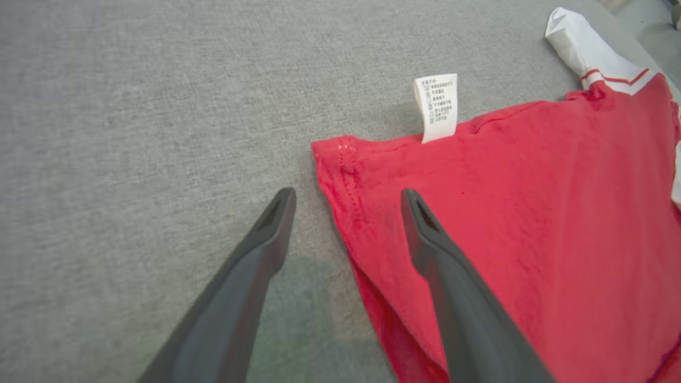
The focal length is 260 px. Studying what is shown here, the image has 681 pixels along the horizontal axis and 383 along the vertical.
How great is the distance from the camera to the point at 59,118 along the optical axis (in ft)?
0.324

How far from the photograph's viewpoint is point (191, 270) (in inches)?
3.68

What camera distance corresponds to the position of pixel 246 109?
4.79 inches

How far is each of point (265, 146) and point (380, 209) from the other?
0.196 ft

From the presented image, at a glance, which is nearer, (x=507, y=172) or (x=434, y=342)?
(x=434, y=342)

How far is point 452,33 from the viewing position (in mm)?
195

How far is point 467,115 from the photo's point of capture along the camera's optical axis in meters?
0.161

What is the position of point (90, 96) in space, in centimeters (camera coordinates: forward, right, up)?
(10.5, -10.6, 4.1)

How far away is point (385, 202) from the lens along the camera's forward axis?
12.3 cm

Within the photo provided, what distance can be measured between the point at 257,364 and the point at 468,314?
2.82 inches

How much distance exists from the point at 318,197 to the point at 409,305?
5.9 centimetres

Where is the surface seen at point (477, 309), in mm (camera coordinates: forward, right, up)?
(61, 32, -28)

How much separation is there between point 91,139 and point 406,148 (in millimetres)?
137

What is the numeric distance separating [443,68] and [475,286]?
0.507 feet

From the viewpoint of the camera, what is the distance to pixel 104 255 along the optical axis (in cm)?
8.8

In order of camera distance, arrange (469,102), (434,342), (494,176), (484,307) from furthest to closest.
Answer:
1. (469,102)
2. (494,176)
3. (434,342)
4. (484,307)

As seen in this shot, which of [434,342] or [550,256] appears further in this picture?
[550,256]

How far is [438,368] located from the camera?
101 millimetres

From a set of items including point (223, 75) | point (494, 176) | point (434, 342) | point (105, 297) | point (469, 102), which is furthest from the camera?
point (469, 102)

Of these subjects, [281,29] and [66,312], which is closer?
[66,312]

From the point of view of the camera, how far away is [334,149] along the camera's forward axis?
118mm

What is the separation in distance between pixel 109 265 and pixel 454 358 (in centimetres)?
11.0

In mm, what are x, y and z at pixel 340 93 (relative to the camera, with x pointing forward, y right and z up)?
(140, 0, 53)
